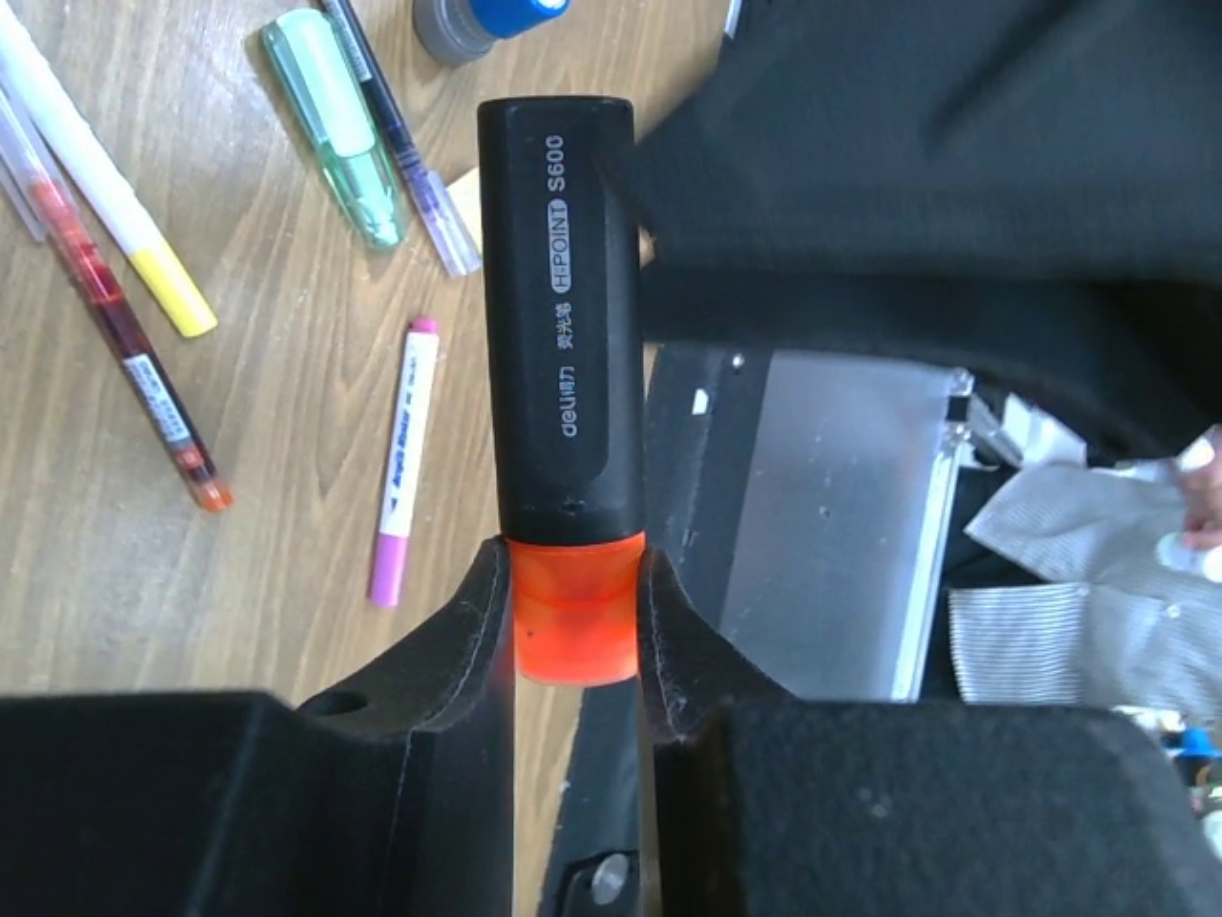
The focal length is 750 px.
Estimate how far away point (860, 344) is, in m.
0.146
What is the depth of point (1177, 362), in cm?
14.8
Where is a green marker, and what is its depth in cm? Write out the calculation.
Position in the image: (335, 125)
Endpoints: (310, 143), (370, 117)
Size in pixels = √((370 − 310)² + (143 − 117)²) = 65 px
Real size ≈ 2.5 cm
Distance = focal length × real size ÷ size in pixels = 750 × 2.5 ÷ 65 = 28.8 cm
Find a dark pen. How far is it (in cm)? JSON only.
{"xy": [401, 144], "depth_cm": 30.1}
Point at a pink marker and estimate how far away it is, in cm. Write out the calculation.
Position in the image: (401, 469)
Endpoints: (383, 606), (425, 317)
Size in pixels = √((425 − 383)² + (606 − 317)²) = 292 px
Real size ≈ 12.5 cm
Distance = focal length × real size ÷ size in pixels = 750 × 12.5 ÷ 292 = 32.1 cm
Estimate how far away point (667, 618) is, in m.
0.102
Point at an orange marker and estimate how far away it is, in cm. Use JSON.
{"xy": [558, 325], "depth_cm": 12.2}
